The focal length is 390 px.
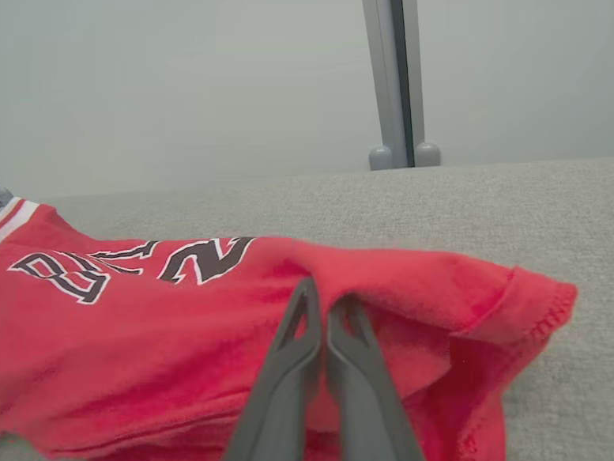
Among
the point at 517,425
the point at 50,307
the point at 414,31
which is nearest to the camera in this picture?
the point at 517,425

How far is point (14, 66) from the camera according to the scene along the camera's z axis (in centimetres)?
76.7

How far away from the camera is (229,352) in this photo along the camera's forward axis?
124 millimetres

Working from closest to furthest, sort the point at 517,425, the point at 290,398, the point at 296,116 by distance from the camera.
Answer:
the point at 290,398 < the point at 517,425 < the point at 296,116

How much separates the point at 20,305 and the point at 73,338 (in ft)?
0.179

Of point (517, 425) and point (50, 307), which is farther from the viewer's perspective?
point (50, 307)

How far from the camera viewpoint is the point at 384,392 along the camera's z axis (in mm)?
65

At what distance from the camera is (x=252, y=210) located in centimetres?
31.2

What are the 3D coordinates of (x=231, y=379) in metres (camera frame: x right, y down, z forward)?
(-0.024, 0.047, 0.121)

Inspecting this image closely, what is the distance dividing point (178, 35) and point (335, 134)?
0.967 ft

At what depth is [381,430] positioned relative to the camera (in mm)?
59

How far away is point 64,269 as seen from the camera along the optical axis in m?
0.210

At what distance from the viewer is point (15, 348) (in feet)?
0.513

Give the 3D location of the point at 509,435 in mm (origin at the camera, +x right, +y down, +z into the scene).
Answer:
(69, 71, 128)

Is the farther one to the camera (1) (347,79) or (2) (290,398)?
(1) (347,79)

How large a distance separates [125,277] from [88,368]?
0.066 metres

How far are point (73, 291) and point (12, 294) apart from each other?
0.031 meters

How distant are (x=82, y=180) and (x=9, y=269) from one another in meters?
0.807

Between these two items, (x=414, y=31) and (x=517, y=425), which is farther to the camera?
(x=414, y=31)

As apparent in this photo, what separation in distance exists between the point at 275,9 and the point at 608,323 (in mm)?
575

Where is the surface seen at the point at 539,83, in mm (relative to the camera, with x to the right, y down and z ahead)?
(310, -197, 521)

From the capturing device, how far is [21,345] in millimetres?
157

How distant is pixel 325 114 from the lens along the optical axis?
2.119ft
